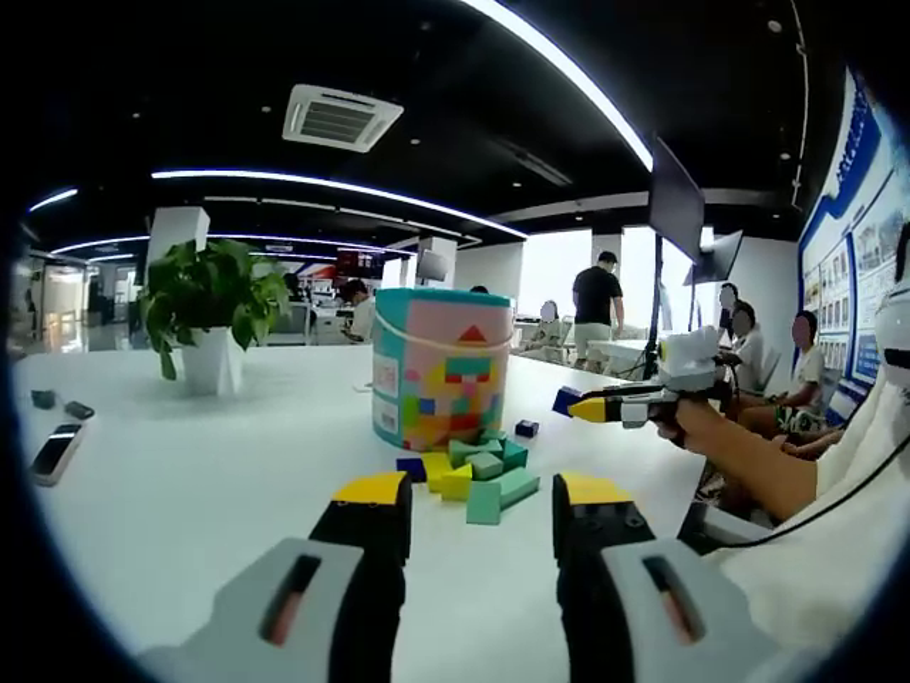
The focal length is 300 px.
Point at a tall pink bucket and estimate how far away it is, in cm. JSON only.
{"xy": [441, 367], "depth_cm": 34.5}
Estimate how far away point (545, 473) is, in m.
0.329
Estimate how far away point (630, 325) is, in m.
4.404
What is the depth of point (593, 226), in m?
4.764
